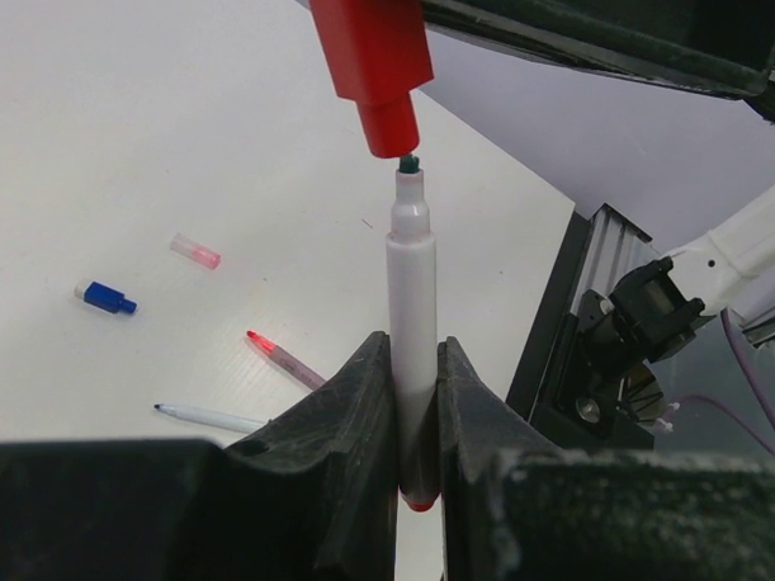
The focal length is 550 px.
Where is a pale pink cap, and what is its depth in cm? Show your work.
Position in the image: (194, 253)
Opposite edges: (173, 240), (219, 264)
Span in pixels = √((219 - 173)² + (264 - 240)²) = 52 px
Actual span ≈ 4.2 cm
Distance from the camera = focal length × actual span / span in pixels = 550 × 4.2 / 52 = 44.4 cm
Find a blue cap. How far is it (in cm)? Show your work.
Position in the image: (105, 297)
Opposite edges: (76, 287), (136, 309)
Span in pixels = √((136 - 76)² + (309 - 287)²) = 64 px
Actual span ≈ 4.6 cm
Distance from the camera = focal length × actual span / span in pixels = 550 × 4.6 / 64 = 39.5 cm
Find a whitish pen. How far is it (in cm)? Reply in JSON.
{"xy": [412, 291], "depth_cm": 10.1}
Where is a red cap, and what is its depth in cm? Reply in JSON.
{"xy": [368, 48], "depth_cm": 8.1}
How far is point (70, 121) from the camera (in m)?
0.479
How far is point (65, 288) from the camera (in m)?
0.393
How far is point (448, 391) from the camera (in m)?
0.100
